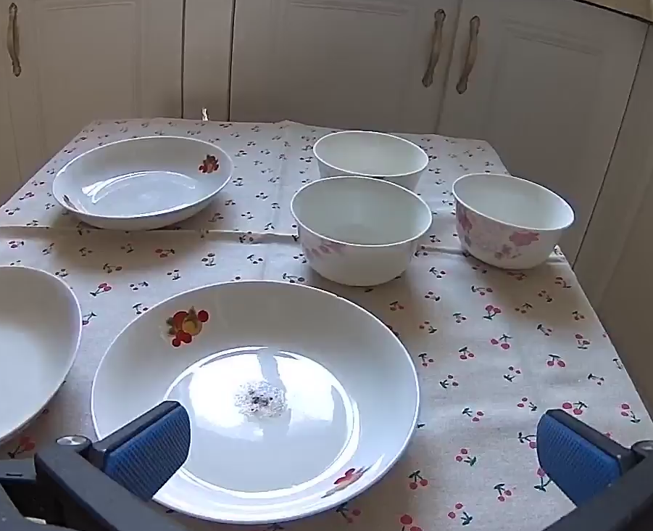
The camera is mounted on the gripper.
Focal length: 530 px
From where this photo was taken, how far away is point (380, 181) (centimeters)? 45.4
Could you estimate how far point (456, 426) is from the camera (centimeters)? 30.7
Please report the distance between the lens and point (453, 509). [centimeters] 25.8
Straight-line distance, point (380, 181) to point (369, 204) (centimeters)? 2.1
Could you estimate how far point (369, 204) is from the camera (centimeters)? 45.6
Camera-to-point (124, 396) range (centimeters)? 28.7
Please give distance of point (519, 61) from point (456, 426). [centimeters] 78.5
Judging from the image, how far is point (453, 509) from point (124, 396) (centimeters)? 19.2
